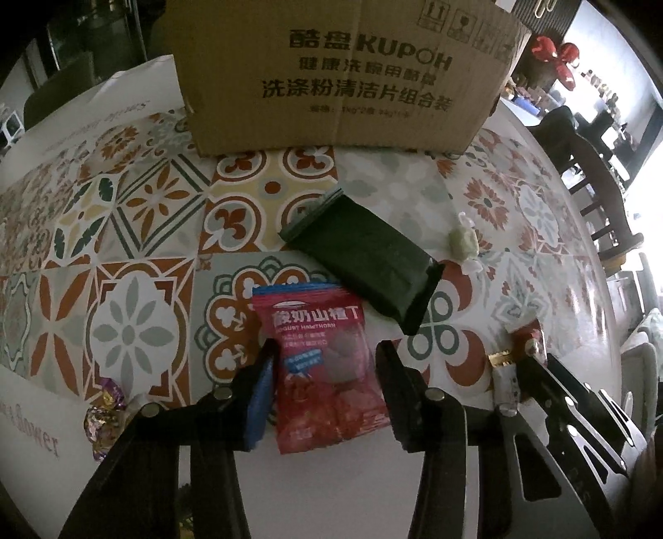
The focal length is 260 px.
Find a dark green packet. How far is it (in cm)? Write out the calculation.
Pixel: (364, 257)
Edge pixels: (307, 212), (428, 303)
Size in the image = sqrt((428 - 307)^2 + (303 - 212)^2) = 151 px
Real size ≈ 8.9 cm
Distance from the camera = focal length * real size / size in the image = 260 * 8.9 / 151 = 15.3 cm
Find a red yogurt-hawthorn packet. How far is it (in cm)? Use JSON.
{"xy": [327, 364], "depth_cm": 11.1}
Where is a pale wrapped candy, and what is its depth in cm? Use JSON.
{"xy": [465, 239], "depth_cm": 15.5}
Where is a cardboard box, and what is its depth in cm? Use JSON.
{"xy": [339, 75], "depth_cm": 11.7}
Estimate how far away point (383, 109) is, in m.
0.146
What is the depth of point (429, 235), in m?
0.164
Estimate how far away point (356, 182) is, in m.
0.173
